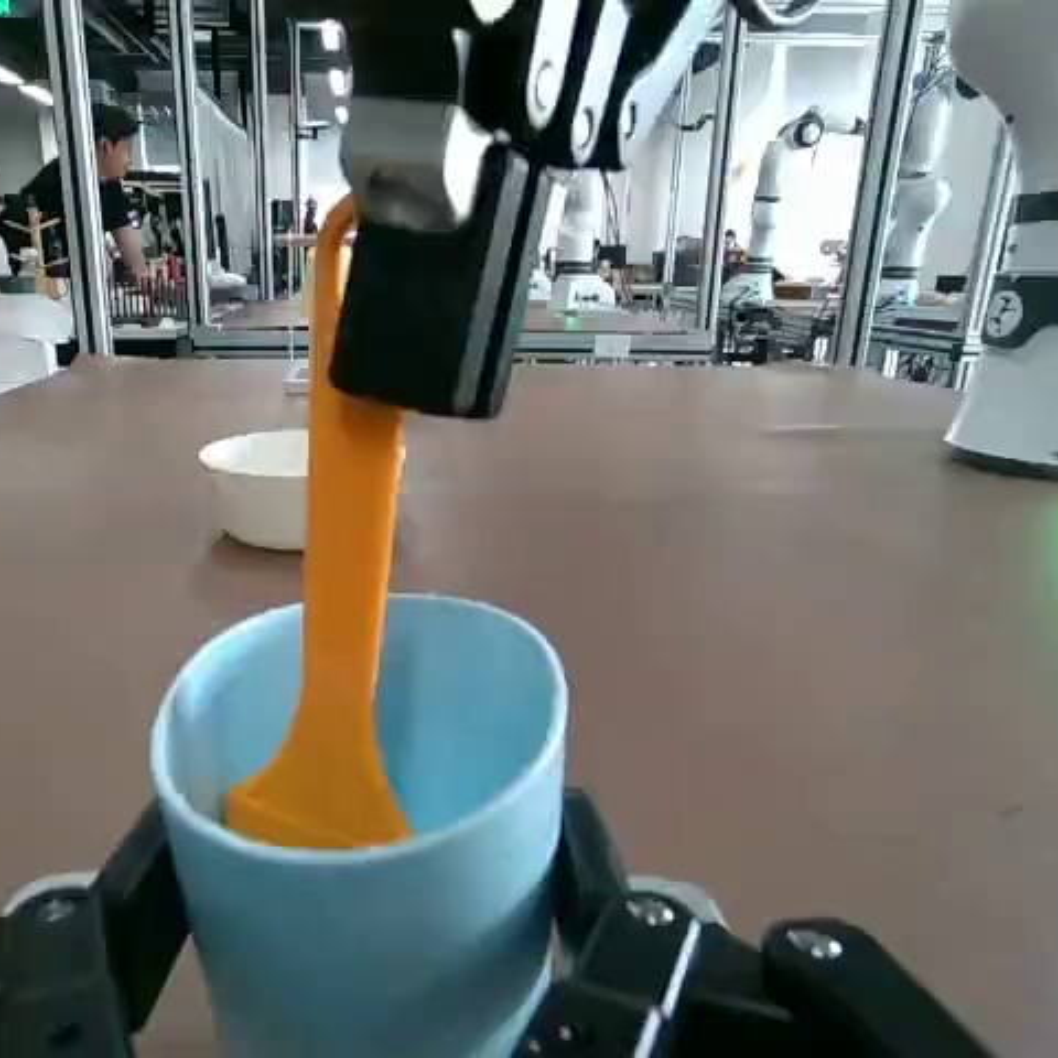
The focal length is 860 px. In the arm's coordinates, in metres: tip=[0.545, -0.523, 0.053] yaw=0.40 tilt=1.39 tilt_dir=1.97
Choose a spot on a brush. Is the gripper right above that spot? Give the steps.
Brush: at (333, 638)
Where the gripper would land: (387, 1056)
Gap right in the picture ≈ -0.005 m
Gap up in the picture ≈ -0.016 m (as if seen from straight overhead; perspective puts the point's pixel above the landing spot)
Picture right, in the arm's axes = (cos(yaw), sin(yaw)) = (cos(0.40), sin(0.40)) = (0.921, 0.389)
Picture up, in the arm's axes = (-sin(yaw), cos(yaw)) = (-0.389, 0.921)
Move = gap right × picture right + gap up × picture up = -0.005 × (0.921, 0.389) + (-0.016) × (-0.389, 0.921) = (0.002, -0.017) m
Target = tip + move = (0.545, -0.523) + (0.002, -0.017) = (0.547, -0.540) m
Distance to move = √(0.002² + (-0.017)²) = 0.017 m
Lined up (within 0.02 m)? 0.017 < 0.02, so yes
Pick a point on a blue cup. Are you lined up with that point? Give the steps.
Blue cup: at (371, 880)
Where the gripper would land: (387, 1056)
Gap right in the picture ≈ 0.003 m
Gap up in the picture ≈ -0.047 m (as if seen from straight overhead; perspective puts the point's pixel above the landing spot)
Picture right, in the arm's axes = (cos(yaw), sin(yaw)) = (cos(0.40), sin(0.40)) = (0.921, 0.389)
Picture up, in the arm's axes = (-sin(yaw), cos(yaw)) = (-0.389, 0.921)
Move = gap right × picture right + gap up × picture up = 0.003 × (0.921, 0.389) + (-0.047) × (-0.389, 0.921) = (0.021, -0.042) m
Target = tip + move = (0.545, -0.523) + (0.021, -0.042) = (0.566, -0.565) m
Distance to move = √(0.021² + (-0.042)²) = 0.047 m
Lined up (within 0.02 m)? 0.047 ≥ 0.02, so no
